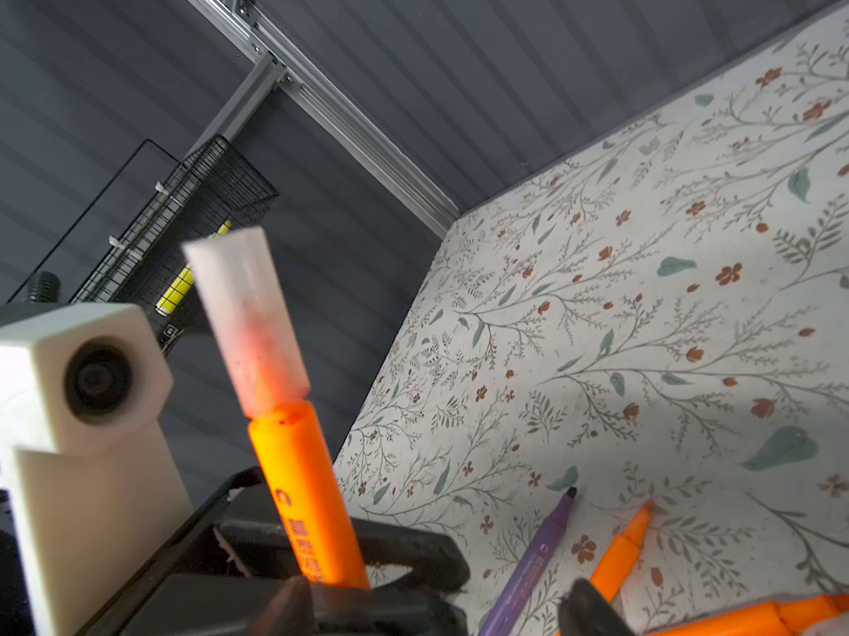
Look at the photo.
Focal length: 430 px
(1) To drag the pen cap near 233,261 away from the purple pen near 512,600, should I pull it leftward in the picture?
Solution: yes
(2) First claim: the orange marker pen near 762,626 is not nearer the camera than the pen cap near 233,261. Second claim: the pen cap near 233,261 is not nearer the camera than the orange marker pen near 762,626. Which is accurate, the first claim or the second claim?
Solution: the first claim
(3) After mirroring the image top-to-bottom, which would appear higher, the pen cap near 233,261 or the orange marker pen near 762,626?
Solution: the orange marker pen
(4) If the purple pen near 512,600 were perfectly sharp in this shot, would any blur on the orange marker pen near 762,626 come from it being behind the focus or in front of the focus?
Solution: in front of the focus
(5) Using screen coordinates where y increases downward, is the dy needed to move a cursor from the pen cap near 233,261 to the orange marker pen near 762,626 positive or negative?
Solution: positive
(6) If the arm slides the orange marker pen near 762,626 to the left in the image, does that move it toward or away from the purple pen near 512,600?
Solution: toward
